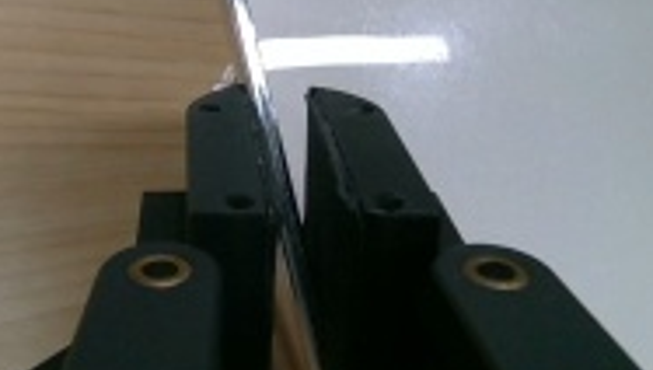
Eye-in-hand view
Question: How far is pixel <228, 301> from where the picture was taken? Write numbers in words.
Answer: seventy-eight millimetres

Question: How far is pixel <508, 155> from where the picture was taken? Write numbers in words.
Answer: one hundred sixty-six millimetres

Question: How far is pixel <644, 333> from where the picture was taken? Write numbers in words.
Answer: one hundred fifty-four millimetres

Question: How far is pixel <158, 102> from where the picture was taken? Write numbers in words.
Answer: one hundred seventy-three millimetres

Question: How far is pixel <546, 256> from where the picture was taken? Write numbers in words.
Answer: one hundred fifty-four millimetres

Question: How far is pixel <619, 333> from where the picture was taken? Write numbers in words.
Answer: one hundred fifty-one millimetres

Question: dist pixel <619, 333> to pixel <1, 336>? Write numbers in words.
Answer: one hundred twelve millimetres

Question: Depth of pixel <1, 336> from the viewer? Write numbers in words.
Answer: one hundred twenty-nine millimetres

